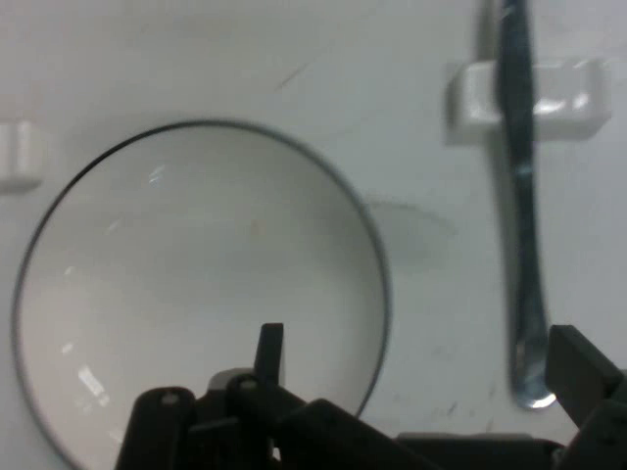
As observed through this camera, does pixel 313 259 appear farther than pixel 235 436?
Yes

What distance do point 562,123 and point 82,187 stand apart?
24.1cm

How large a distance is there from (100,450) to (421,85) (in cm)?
24.3

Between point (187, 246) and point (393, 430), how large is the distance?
0.454 feet

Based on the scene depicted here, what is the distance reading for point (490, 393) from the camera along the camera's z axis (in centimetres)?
29.0

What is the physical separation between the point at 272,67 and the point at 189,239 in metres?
0.10

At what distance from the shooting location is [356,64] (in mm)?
319

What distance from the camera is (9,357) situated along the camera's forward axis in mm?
309

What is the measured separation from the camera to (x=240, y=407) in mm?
122

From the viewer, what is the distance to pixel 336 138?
1.026 feet

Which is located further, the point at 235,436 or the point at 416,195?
the point at 416,195

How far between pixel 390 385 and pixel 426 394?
1.8cm

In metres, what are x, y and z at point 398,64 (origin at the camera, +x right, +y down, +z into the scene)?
(0.045, -0.091, 0.317)

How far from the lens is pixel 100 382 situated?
295 millimetres

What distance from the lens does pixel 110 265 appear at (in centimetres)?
30.3

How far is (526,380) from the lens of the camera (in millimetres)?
288

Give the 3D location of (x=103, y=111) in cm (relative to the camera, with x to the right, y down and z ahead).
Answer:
(-11.4, -6.7, 32.3)

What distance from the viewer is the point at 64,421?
0.929 feet

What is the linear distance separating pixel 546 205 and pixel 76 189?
23.7 cm

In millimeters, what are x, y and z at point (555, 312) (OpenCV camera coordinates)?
(118, 38, 292)
